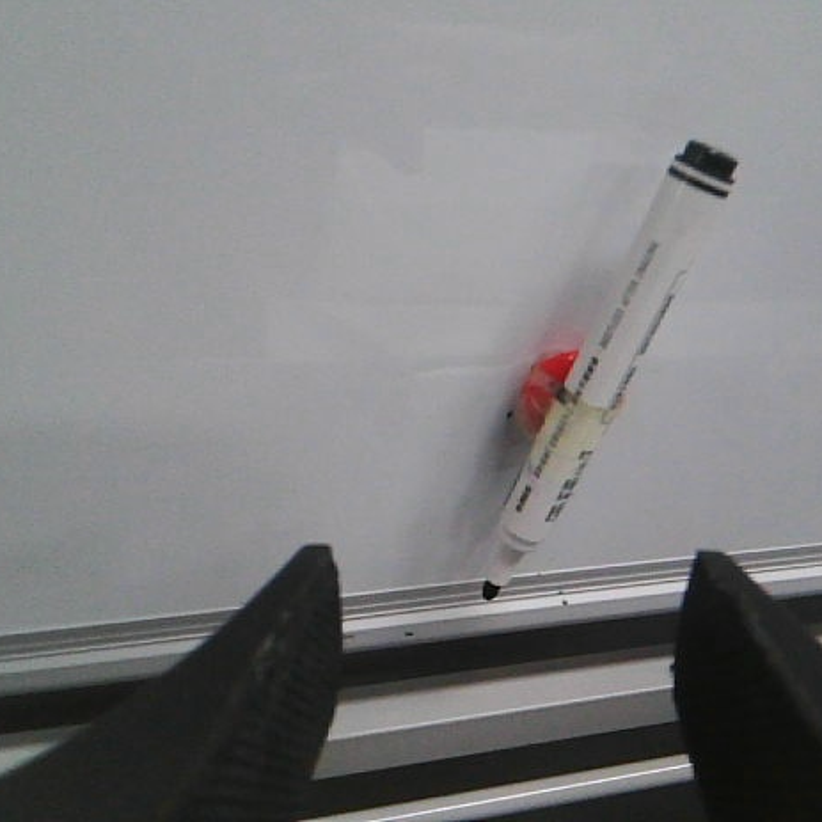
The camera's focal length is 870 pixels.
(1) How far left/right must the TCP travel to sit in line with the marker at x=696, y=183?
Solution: 42 millimeters right to line up with the marker at x=696, y=183.
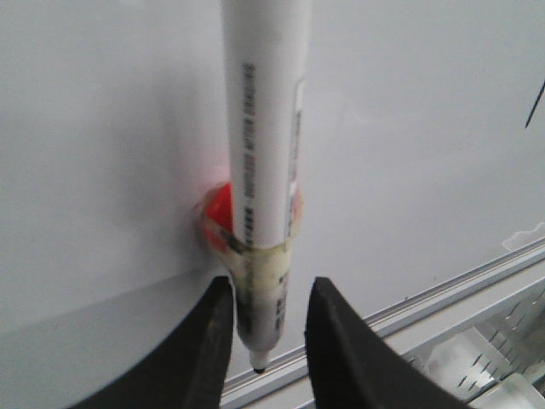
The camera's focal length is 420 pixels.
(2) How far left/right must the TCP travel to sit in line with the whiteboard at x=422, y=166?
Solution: 59 millimeters right to line up with the whiteboard at x=422, y=166.
